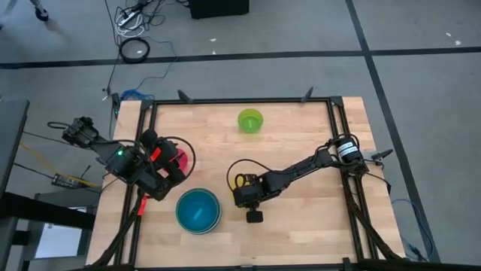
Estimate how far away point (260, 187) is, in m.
0.786
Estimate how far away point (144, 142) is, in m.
0.726
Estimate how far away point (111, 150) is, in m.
0.578
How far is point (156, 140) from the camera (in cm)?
66.1
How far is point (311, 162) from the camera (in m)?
0.701
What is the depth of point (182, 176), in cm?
70.9
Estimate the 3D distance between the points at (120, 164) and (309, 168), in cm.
50.4
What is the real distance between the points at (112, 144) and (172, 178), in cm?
19.9
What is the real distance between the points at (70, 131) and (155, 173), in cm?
25.2
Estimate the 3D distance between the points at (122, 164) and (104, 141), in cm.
9.0
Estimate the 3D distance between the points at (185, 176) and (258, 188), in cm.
24.0
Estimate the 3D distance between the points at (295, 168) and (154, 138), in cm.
43.3
